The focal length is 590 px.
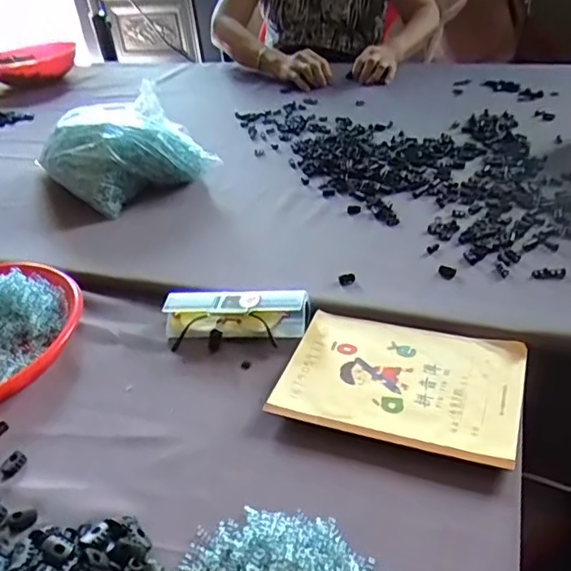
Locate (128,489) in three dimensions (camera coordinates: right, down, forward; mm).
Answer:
(-130, 169, 486)

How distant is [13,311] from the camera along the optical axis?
2.172 ft

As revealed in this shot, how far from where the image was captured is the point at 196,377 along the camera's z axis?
58.9cm

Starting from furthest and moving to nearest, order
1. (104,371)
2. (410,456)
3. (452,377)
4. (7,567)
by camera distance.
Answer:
(104,371)
(452,377)
(410,456)
(7,567)

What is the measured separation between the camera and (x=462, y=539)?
0.43 meters

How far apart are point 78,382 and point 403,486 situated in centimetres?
33.8

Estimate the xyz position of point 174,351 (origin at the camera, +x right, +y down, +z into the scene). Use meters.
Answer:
(-0.118, 0.071, 0.625)

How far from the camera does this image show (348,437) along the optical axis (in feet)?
1.62

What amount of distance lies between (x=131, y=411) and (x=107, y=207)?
0.40 metres

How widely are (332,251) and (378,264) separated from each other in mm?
65

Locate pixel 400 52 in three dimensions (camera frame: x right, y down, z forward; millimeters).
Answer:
(286, -580, 1456)

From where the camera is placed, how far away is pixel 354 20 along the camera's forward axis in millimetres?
1546

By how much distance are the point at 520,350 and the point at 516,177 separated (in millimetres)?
365

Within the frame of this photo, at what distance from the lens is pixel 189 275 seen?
799 millimetres

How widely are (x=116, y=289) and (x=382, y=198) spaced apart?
0.38 m

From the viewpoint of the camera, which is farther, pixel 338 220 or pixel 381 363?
pixel 338 220

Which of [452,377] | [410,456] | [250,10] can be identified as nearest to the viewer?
[410,456]

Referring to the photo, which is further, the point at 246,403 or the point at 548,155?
the point at 548,155

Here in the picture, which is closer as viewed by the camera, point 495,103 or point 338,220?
point 338,220

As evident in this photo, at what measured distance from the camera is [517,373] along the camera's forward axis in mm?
527

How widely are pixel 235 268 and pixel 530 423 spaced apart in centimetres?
40.8

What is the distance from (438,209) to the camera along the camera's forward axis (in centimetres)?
78.5

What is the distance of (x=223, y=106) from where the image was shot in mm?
1172
